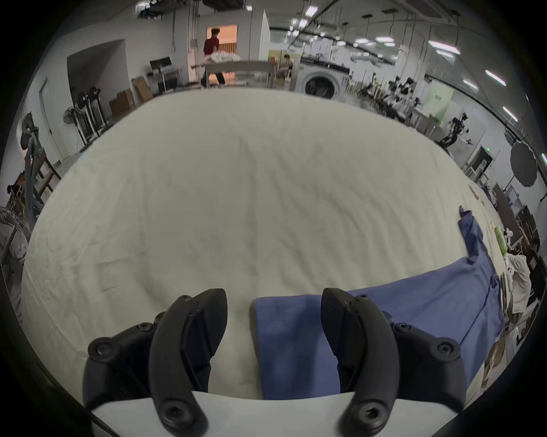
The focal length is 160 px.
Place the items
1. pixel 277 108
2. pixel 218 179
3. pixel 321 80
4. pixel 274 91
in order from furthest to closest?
1. pixel 321 80
2. pixel 274 91
3. pixel 277 108
4. pixel 218 179

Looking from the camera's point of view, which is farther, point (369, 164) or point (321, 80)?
point (321, 80)

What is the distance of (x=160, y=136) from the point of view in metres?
0.259

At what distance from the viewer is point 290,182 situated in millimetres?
213

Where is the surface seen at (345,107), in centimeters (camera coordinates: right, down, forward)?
(30.1, -46.6, 52.7)

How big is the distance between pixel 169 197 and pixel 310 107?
1.615ft

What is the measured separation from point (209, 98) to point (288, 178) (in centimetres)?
49.2

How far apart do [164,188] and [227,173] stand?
95 mm

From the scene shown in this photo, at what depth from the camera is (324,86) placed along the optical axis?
143.9 cm

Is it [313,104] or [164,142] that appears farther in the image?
[313,104]

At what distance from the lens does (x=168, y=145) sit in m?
0.240

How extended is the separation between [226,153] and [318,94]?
2.044 m

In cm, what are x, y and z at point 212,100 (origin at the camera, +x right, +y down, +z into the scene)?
(-20.4, -39.2, 41.6)

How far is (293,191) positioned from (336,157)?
121mm

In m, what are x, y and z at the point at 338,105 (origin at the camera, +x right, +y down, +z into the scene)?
(0.269, -0.469, 0.526)

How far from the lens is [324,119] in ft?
1.233

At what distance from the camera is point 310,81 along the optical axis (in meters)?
1.361

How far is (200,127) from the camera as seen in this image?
28.0 centimetres

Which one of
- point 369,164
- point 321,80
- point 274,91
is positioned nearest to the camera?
point 369,164

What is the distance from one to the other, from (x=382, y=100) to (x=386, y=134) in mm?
5886

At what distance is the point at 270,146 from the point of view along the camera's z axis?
0.250 m

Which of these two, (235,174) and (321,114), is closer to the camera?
(235,174)

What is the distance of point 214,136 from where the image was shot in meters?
0.259
